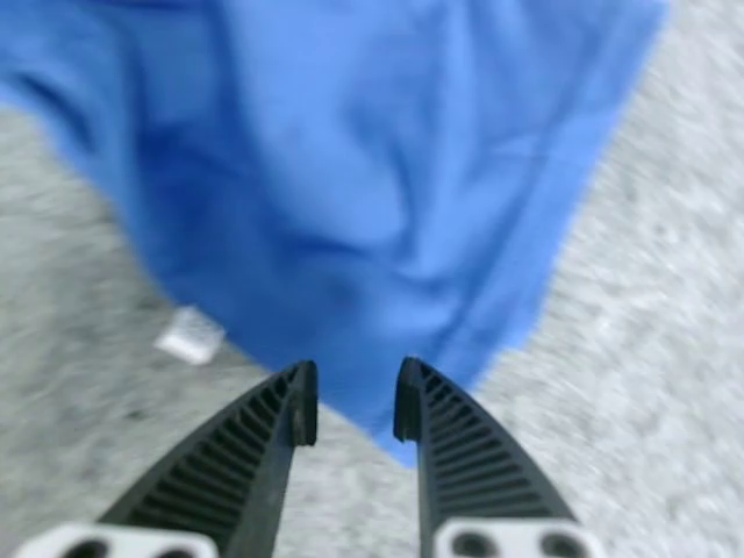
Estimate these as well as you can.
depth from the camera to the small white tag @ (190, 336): 16.9 centimeters.
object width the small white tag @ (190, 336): 1.8 centimeters.
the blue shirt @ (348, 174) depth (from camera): 17.4 centimeters.
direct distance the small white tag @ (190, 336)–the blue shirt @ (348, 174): 7.3 centimeters.
